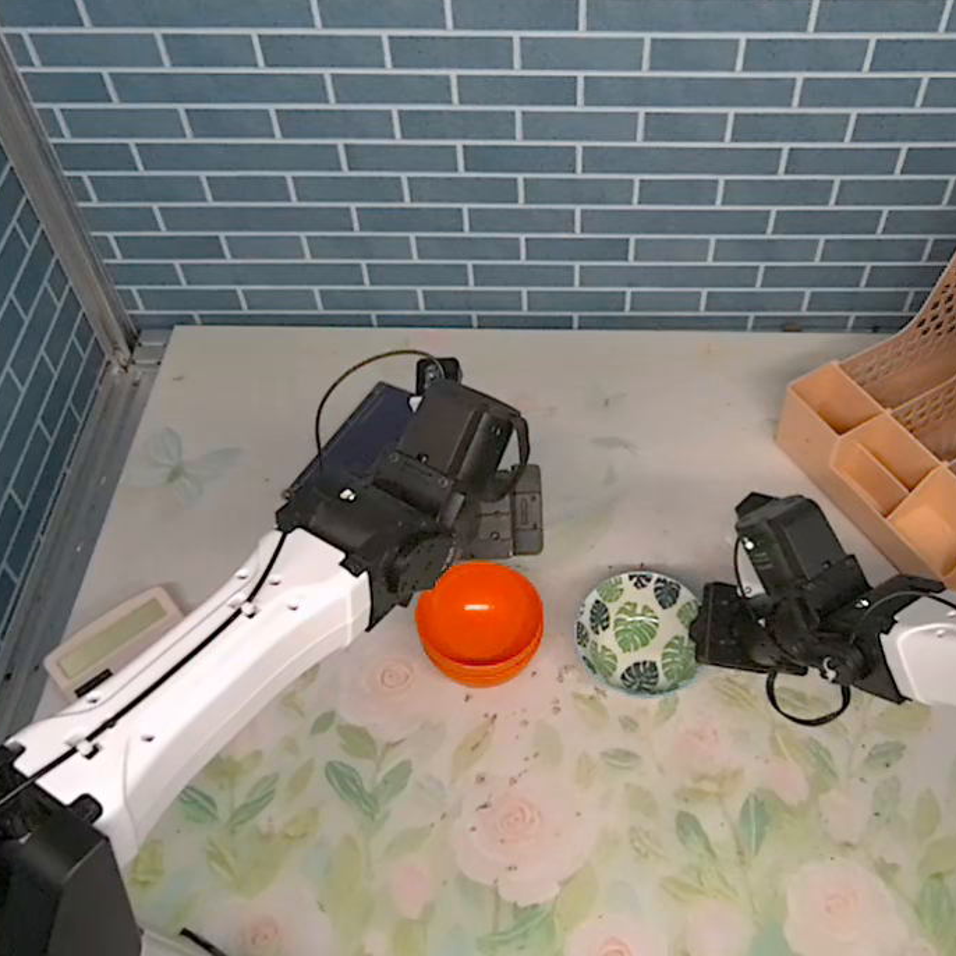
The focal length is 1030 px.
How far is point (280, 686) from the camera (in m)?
0.525
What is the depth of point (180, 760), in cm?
46.9
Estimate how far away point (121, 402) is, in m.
1.201
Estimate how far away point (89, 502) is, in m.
1.112
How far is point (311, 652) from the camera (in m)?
0.538
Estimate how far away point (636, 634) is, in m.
0.962
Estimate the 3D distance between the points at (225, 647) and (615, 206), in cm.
75.1
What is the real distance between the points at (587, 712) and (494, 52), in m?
0.630
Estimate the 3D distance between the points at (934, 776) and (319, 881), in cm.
53.2
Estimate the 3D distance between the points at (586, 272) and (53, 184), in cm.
57.9
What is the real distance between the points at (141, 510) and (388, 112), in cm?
48.7
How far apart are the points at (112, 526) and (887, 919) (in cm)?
82.2
